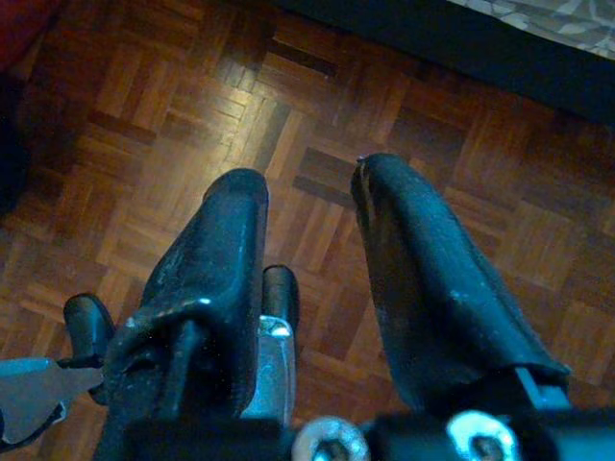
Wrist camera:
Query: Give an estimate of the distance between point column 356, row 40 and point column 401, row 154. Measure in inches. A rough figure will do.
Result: 8 in
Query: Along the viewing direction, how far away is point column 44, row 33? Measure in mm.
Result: 679 mm
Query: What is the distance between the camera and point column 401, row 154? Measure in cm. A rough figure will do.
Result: 68 cm
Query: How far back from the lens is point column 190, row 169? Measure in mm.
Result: 682 mm
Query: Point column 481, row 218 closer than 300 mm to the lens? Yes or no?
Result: no
